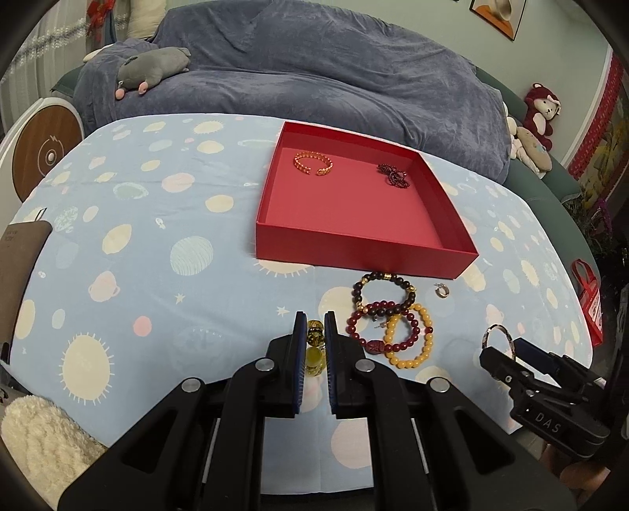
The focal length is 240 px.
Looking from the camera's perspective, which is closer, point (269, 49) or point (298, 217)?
point (298, 217)

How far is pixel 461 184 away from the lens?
45.7cm

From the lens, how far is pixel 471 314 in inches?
9.47

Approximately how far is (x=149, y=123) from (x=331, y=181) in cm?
43.7

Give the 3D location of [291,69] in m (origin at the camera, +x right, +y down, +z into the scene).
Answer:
(-0.118, -0.938, 0.956)

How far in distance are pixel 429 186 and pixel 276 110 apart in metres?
0.687

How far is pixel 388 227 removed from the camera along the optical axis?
300 mm

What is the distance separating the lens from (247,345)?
0.585 feet

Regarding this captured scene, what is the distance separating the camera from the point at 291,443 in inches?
5.37

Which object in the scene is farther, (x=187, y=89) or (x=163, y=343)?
(x=187, y=89)

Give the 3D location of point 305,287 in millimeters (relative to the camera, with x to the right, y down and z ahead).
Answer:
(-9, 29, 223)

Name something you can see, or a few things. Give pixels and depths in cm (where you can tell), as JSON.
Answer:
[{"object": "small hoop earring", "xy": [442, 292]}, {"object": "red tray", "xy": [354, 244], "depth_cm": 21.4}, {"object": "thin gold bangle", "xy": [498, 338]}, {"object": "red bead bracelet", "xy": [387, 328]}, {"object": "orange-yellow bead bracelet", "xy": [412, 338]}, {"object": "dark bead bracelet", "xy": [383, 293]}]

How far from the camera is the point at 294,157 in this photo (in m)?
0.344

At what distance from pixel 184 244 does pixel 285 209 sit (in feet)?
0.401

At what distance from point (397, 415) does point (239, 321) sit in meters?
0.164

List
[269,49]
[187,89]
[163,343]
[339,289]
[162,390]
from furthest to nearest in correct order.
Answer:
[269,49] > [187,89] > [339,289] > [163,343] > [162,390]

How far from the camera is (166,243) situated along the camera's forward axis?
219 millimetres

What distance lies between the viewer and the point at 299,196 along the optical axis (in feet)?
0.988
